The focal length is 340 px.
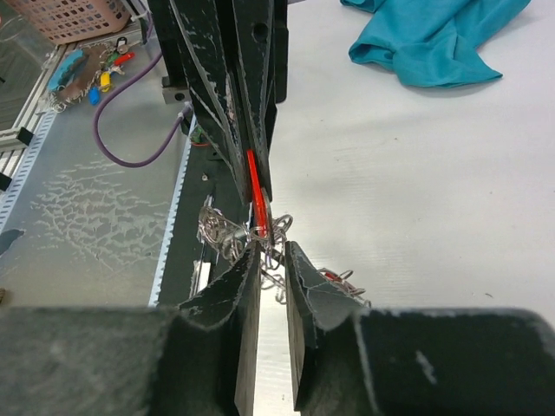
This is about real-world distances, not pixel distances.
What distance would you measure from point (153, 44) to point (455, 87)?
597 millimetres

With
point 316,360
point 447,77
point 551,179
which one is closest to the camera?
point 316,360

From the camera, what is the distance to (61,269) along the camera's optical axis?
1.640ft

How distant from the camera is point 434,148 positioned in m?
0.414

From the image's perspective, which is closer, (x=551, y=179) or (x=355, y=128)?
(x=551, y=179)

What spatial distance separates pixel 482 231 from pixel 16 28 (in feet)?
3.259

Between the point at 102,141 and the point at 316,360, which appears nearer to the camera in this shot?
the point at 316,360

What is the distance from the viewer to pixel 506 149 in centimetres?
38.7

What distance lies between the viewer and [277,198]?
450mm

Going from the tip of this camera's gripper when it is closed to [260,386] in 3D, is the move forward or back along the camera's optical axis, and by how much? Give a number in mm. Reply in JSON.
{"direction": "forward", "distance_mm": 202}

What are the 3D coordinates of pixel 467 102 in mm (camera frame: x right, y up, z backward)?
(244, 136, -429)

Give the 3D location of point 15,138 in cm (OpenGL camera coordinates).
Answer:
(-51.4, 13.9, -65.7)

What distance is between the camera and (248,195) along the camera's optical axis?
0.174 metres

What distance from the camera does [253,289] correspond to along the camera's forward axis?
0.100 metres

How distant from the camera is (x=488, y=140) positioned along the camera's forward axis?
1.304 ft

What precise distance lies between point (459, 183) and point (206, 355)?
405 millimetres

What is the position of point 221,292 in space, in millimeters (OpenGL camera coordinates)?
(-15, -22, -89)

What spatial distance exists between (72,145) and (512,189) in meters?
0.703

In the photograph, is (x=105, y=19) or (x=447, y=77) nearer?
(x=447, y=77)

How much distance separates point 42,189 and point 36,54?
423mm

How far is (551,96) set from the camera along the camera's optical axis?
0.399 metres

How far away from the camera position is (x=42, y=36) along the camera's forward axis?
0.803 meters

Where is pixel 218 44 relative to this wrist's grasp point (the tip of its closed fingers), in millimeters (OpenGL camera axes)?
(-26, 93, -7)

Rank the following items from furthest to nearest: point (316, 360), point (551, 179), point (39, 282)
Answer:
point (39, 282) → point (551, 179) → point (316, 360)

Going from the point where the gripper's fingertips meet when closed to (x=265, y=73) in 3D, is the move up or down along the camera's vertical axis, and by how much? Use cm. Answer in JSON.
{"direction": "up", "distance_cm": 8.2}

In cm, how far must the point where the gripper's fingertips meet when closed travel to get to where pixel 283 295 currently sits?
25.3

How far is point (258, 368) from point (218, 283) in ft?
0.996
